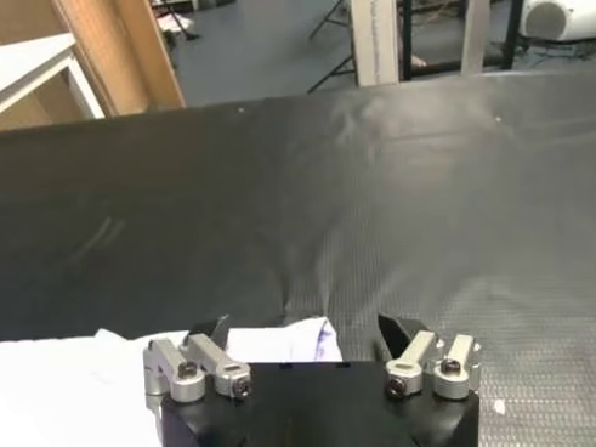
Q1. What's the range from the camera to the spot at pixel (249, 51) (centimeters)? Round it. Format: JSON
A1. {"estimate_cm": 315}

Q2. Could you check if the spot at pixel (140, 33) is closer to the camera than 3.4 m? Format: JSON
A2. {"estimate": true}

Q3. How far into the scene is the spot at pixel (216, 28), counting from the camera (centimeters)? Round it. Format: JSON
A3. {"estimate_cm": 383}

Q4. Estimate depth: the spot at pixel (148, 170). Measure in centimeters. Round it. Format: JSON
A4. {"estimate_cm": 44}

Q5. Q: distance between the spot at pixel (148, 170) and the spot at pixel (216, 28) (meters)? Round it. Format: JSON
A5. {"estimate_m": 3.90}

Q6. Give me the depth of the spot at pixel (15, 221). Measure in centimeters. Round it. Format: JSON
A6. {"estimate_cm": 41}

